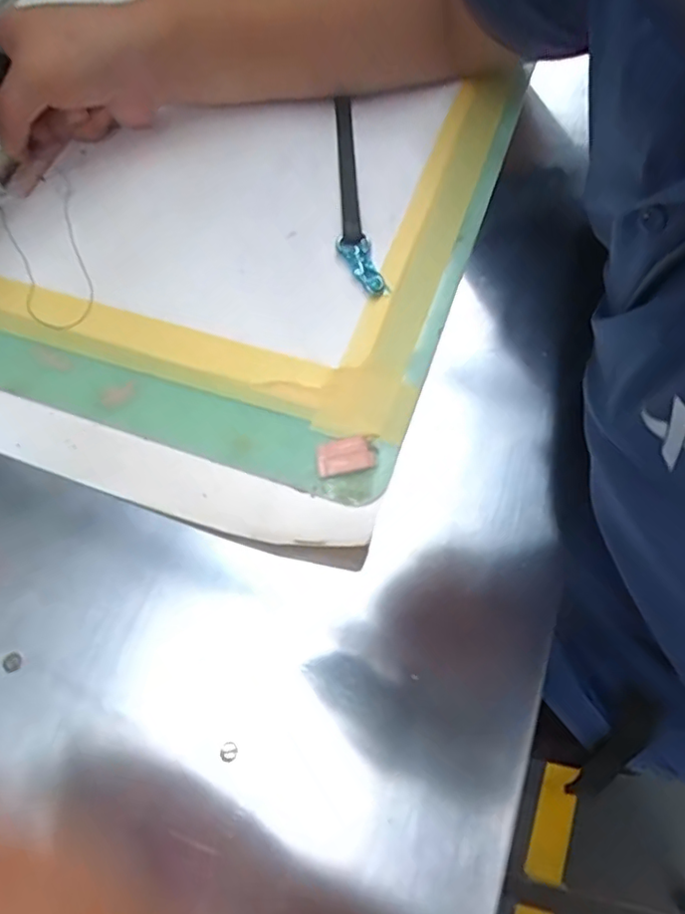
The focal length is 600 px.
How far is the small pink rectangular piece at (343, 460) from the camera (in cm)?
34.2
